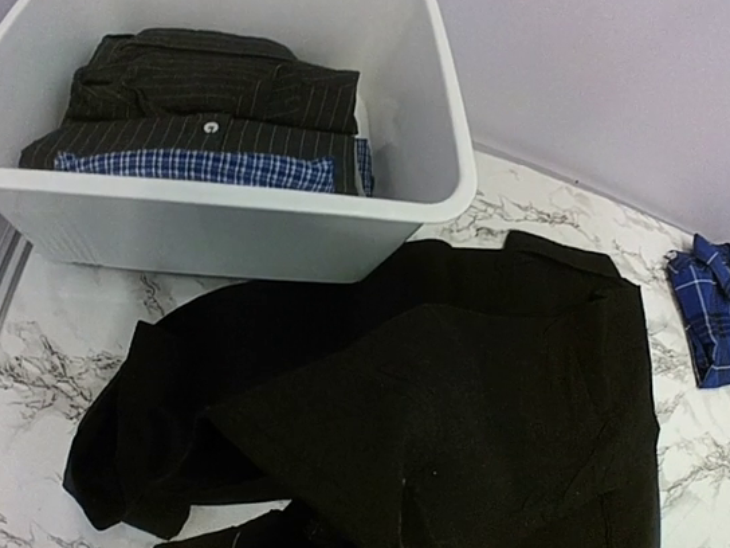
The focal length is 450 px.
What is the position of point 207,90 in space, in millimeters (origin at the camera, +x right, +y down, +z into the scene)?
(-133, -151, 341)

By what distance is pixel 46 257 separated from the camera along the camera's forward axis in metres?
0.326

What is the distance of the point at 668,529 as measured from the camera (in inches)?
15.04

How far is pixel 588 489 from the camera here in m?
0.361

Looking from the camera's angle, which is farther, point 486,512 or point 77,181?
point 486,512

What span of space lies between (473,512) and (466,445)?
58 millimetres

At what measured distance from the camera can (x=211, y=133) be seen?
318 millimetres

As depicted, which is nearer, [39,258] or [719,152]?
[39,258]

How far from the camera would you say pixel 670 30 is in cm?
33.9

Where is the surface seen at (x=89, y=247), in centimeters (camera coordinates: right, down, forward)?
(-20.5, -1.9, 29.4)

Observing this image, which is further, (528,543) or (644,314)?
(644,314)

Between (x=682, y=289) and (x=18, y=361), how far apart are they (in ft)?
2.469

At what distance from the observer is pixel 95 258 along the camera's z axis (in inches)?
12.45

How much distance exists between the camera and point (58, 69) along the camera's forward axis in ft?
1.008

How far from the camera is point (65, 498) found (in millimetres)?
265

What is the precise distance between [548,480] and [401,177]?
295 millimetres

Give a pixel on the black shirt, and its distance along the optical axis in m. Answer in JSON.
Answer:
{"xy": [487, 438], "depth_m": 0.350}

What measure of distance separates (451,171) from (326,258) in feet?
0.354
